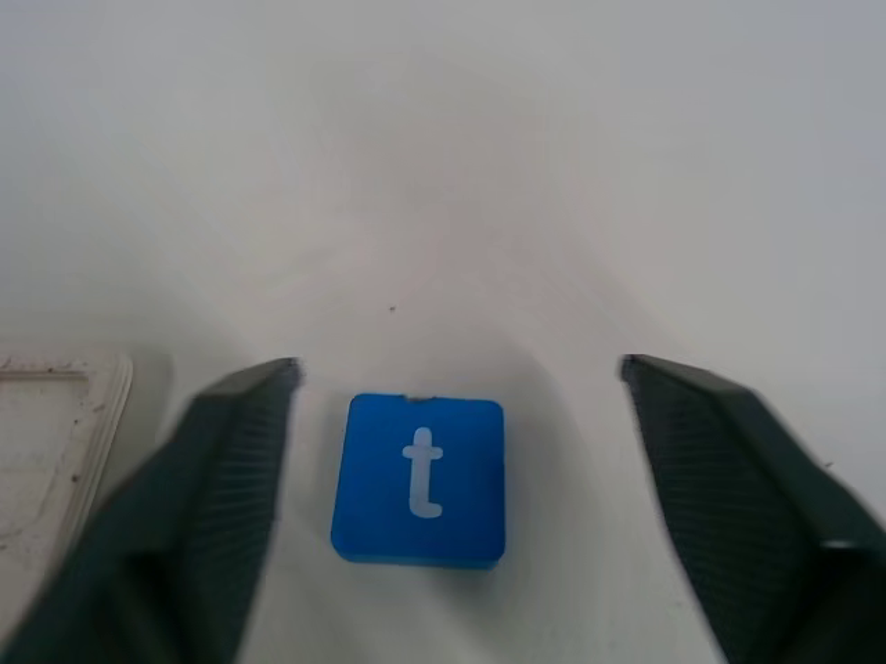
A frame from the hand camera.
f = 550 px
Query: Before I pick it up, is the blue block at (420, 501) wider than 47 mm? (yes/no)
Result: No
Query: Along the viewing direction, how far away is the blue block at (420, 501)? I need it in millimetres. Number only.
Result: 102
